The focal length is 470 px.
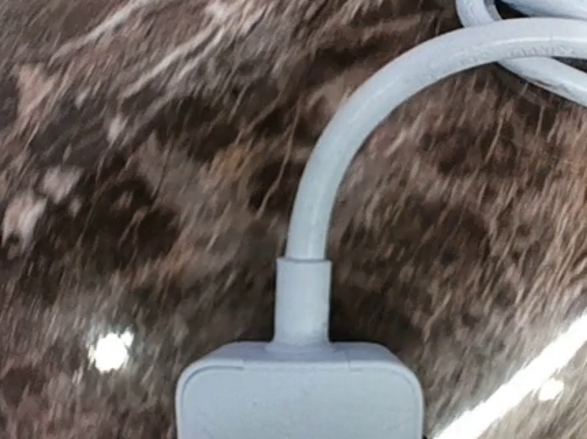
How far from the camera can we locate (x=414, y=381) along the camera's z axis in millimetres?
79

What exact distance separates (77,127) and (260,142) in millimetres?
48

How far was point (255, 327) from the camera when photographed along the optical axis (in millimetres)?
105

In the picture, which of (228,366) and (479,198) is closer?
(228,366)

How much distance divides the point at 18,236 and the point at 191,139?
0.05 metres

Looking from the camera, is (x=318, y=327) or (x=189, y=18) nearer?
(x=318, y=327)

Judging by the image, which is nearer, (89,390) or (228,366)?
(228,366)

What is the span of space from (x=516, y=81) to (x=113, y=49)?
105 mm

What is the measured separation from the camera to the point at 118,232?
0.11 metres

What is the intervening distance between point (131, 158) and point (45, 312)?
0.147 ft

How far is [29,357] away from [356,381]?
0.08 meters

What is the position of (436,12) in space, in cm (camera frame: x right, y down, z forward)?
(3.7, -5.4, 11.0)

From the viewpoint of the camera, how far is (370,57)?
4.31 inches

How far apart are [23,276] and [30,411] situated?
0.04 metres

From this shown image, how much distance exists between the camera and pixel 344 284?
0.10m

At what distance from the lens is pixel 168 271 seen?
0.348ft

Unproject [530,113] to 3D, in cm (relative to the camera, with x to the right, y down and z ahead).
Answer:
(6.1, -2.7, 10.8)

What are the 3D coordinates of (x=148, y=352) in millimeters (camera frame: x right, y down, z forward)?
(-34, 32, 104)

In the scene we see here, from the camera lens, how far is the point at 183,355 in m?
0.10

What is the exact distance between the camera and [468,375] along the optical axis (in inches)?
4.05

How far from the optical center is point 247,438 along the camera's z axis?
7.8cm
